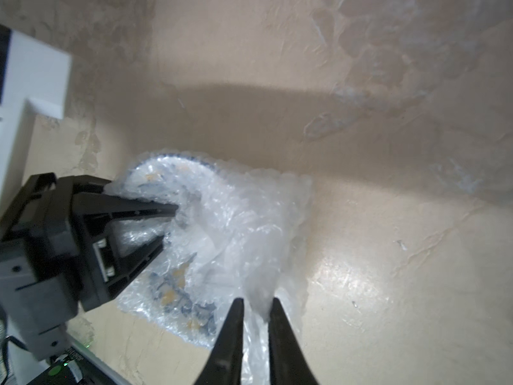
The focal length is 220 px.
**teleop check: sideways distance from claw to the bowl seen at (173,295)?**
Left 6.0cm

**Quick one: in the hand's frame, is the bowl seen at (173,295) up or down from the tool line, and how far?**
Down 4.3cm

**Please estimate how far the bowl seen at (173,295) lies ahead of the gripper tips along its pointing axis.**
4.4cm

